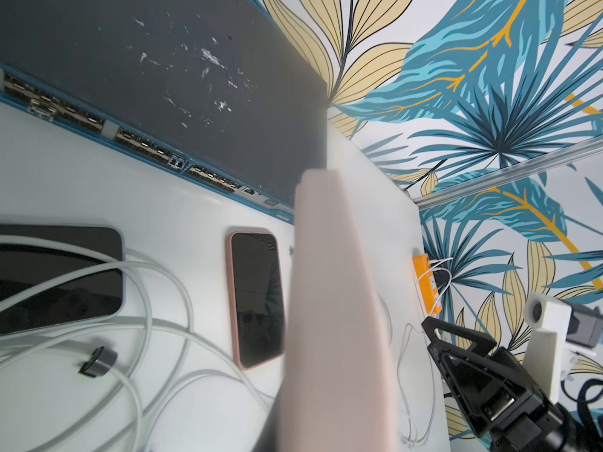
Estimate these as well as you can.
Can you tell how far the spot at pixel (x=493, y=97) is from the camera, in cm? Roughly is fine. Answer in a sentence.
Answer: From the viewpoint of this photo, the spot at pixel (x=493, y=97) is 53 cm away.
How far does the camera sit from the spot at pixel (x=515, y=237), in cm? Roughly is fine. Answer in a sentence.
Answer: Looking through the camera, the spot at pixel (x=515, y=237) is about 69 cm away.
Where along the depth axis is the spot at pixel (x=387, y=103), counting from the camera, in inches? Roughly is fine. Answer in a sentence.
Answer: The z-distance from the camera to the spot at pixel (x=387, y=103) is 22 in.
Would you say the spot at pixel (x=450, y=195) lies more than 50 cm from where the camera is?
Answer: Yes
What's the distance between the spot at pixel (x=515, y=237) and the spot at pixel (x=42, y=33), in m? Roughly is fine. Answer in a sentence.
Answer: The Euclidean distance from the spot at pixel (x=515, y=237) to the spot at pixel (x=42, y=33) measures 0.96 m.
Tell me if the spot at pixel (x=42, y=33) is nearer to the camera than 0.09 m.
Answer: No
